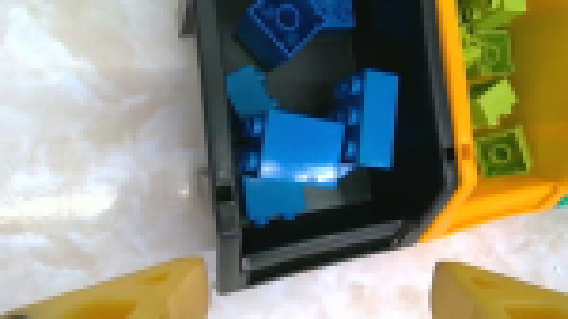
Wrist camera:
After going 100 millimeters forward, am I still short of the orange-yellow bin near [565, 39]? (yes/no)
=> Yes
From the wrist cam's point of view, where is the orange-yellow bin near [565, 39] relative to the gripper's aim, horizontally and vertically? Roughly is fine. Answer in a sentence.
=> Move the gripper 159 millimeters to the right and 15 millimeters up.
